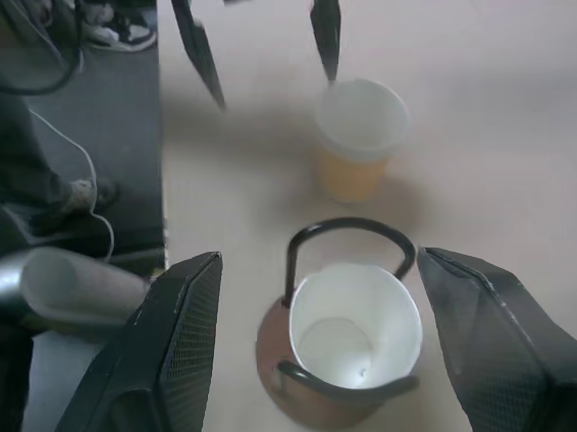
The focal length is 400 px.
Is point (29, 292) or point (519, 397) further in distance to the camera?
point (29, 292)

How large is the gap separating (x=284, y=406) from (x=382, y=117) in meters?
0.223

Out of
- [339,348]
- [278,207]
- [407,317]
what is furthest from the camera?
[278,207]

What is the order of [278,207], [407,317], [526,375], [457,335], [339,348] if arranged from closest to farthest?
[526,375] < [457,335] < [407,317] < [339,348] < [278,207]

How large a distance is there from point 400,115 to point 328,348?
0.181 m

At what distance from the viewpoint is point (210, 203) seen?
36.1cm

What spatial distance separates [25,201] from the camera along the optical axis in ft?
3.097

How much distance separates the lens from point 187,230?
0.348 metres

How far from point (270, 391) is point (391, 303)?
4.46 inches

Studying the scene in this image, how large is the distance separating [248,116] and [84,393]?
37.4 cm

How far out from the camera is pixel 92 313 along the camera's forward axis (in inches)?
17.30

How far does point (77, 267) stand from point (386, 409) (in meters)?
0.350

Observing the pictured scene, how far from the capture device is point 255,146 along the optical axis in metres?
0.392

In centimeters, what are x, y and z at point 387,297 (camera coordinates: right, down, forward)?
(5.9, 4.8, 23.7)

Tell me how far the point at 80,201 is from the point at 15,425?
85.1 centimetres

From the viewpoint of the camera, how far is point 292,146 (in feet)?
1.286

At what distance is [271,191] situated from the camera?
36.8 cm

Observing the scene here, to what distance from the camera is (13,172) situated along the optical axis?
0.885 m

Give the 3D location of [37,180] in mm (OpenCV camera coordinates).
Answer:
(-597, -83, 944)

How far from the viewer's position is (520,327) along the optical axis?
64mm

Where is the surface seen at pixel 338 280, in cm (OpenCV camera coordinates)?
(3.0, 3.9, 24.2)

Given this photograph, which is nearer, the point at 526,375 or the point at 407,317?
the point at 526,375

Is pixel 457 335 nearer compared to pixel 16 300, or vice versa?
pixel 457 335
